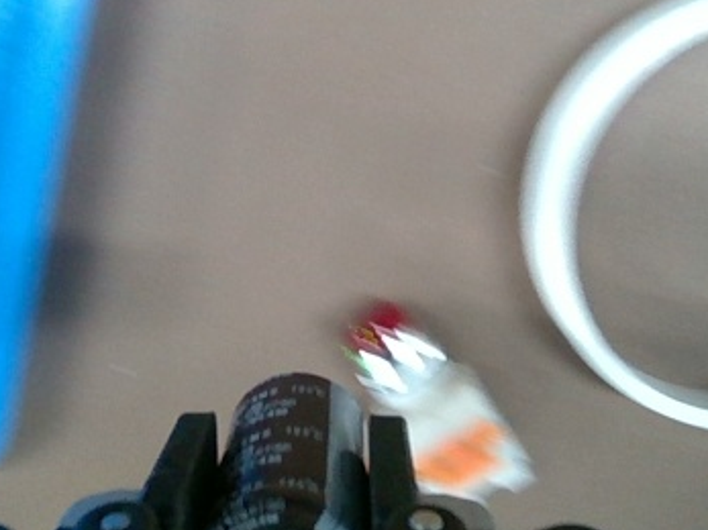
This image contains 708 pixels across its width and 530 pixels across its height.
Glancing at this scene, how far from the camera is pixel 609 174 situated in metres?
0.293

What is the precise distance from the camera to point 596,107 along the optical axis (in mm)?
270

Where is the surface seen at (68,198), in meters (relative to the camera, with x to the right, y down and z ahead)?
(-0.106, -0.025, 0.289)

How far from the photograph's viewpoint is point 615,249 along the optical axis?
0.302 m

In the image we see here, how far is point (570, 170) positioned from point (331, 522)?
17.9 cm

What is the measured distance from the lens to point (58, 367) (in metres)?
0.308

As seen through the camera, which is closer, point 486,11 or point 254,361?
point 486,11

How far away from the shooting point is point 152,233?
29.4 centimetres

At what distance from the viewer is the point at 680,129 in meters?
0.289

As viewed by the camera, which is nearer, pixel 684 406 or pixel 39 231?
pixel 39 231

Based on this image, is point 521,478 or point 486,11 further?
point 521,478

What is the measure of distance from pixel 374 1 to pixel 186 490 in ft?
0.633

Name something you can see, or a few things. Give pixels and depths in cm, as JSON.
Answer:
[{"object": "capacitor", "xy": [280, 478], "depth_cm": 14.1}]

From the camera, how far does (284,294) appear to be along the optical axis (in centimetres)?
30.3

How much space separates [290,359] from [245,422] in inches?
5.76

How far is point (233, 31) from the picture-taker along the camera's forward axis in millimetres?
274

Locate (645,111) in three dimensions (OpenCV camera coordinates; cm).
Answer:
(10.7, -5.6, 28.7)

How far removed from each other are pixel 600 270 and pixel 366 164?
0.098 meters
